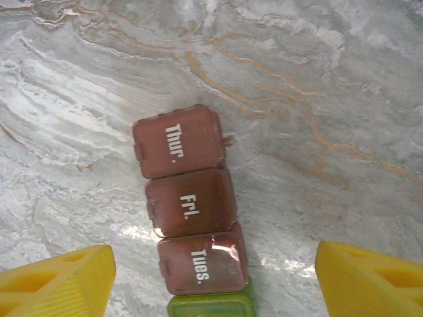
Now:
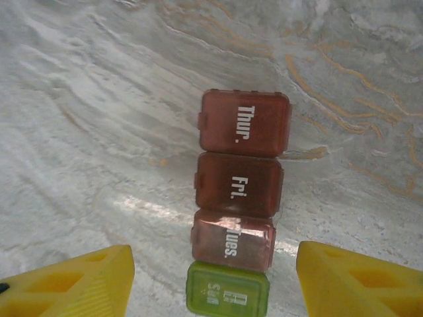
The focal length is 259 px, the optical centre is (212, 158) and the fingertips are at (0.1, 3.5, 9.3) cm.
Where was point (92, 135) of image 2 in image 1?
[29, 148]
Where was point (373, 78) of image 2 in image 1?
[267, 64]
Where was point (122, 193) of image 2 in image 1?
[58, 201]
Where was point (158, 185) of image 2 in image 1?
[88, 190]
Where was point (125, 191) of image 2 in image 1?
[60, 199]
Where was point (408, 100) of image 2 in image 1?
[302, 80]
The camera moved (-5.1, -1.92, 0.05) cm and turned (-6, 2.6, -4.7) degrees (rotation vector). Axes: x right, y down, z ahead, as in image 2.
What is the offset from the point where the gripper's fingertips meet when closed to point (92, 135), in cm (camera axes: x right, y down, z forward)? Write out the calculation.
Match in image 1: (29, 148)
Lens distortion: small
With the camera's turn undone = (29, 148) rotated by (6, -2.6, 4.7) degrees = (11, 104)
Disparity in x = 11 - 92 = -81 px
Pixels from centre = 11 - 212 = -201 px
Depth = (focal length * move right - pixels from centre * move ahead) / disparity = (259 * (-5.1) - (-201) * 0.05) / (-81) = (-1320.9 - (-10.05)) / (-81) = -1310.85 / (-81) = 16.2 cm
Right of the camera = (x - centre x) * depth / focal length = (92 - 212) * 16.2 / 259 = -7.5 cm
Down from the camera = (y - centre y) * depth / focal length = (135 - 158) * 16.2 / 259 = -1.4 cm
From the fingertips = (right, down, depth) - fingertips = (-7.5, -1.4, 16.2) - (0.1, 3.5, 9.3) = (-7.6, -4.9, 6.9) cm
Would closing now pinch that exact spot? no
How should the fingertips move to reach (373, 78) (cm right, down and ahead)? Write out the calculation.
Match in image 1: (267, 64)
Lens distortion: small
With the camera's turn undone = (267, 64) rotated by (6, -2.6, 4.7) degrees = (266, 38)
Disparity in x = 266 - 373 = -107 px
Pixels from centre = 266 - 212 = 54 px
Depth = (focal length * move right - pixels from centre * move ahead) / disparity = (259 * (-5.1) - 54 * 0.05) / (-107) = (-1320.9 - 2.7) / (-107) = -1323.6 / (-107) = 12.4 cm
Right of the camera: about 7.9 cm
Down from the camera: about -3.8 cm
From the fingertips = (right, down, depth) - fingertips = (7.9, -3.8, 12.4) - (0.1, 3.5, 9.3) = (7.8, -7.3, 3.1) cm
Would closing now pinch that exact spot? no
